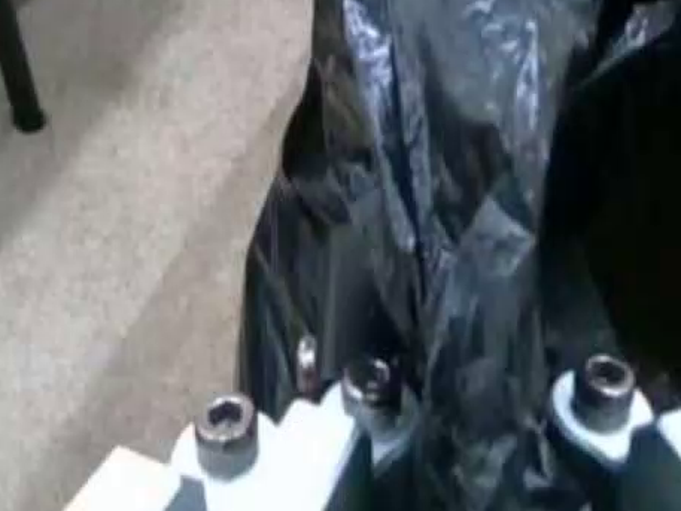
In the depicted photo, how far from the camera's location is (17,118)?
68.8cm

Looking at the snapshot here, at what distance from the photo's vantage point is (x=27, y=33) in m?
0.764

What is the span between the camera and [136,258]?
2.047ft

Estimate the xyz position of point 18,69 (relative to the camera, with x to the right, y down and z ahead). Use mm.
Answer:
(-290, -127, 663)

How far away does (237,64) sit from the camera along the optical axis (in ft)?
2.472

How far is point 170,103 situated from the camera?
721 mm

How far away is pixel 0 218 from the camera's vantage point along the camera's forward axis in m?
0.639

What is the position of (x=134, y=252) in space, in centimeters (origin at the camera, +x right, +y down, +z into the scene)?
(-17.4, -0.3, 62.8)

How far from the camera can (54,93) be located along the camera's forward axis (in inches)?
28.40

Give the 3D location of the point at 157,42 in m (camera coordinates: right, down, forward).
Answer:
(-0.192, -0.169, 0.767)

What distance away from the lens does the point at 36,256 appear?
0.620m

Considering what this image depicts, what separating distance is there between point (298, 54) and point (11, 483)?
414 millimetres

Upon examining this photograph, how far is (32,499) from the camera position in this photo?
516 mm
